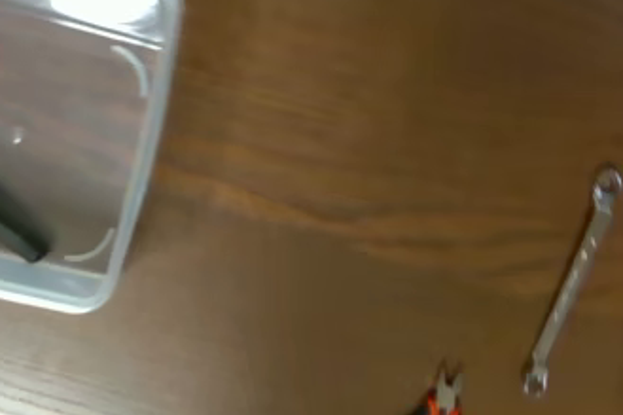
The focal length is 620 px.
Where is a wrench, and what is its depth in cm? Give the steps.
Position in the image: (606, 188)
Edge pixels: (531, 394), (614, 168)
Apparent size = sqrt((614 - 531)**2 + (394 - 168)**2) = 241 px
Actual size ~ 16.9 cm
Depth = focal length * actual size / apparent size = 620 * 16.9 / 241 = 43.5 cm
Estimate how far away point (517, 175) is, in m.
0.43
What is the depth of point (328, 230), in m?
0.42
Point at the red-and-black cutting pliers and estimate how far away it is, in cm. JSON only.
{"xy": [438, 412], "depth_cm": 43.0}
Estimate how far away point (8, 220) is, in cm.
41.1
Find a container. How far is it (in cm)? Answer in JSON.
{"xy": [63, 16], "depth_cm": 40.5}
